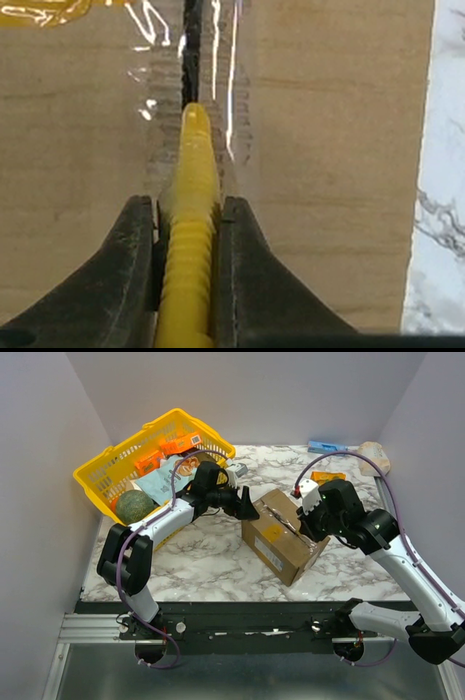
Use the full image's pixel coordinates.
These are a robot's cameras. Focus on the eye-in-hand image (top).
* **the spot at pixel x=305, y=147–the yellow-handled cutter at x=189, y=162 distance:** 7 centimeters
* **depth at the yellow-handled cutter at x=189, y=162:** 14 centimeters
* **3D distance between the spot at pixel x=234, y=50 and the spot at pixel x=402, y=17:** 5 centimeters
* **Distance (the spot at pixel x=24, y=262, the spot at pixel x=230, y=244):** 11 centimeters
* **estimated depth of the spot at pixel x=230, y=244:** 11 centimeters
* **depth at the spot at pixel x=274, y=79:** 20 centimeters
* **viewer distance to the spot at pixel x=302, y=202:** 21 centimeters
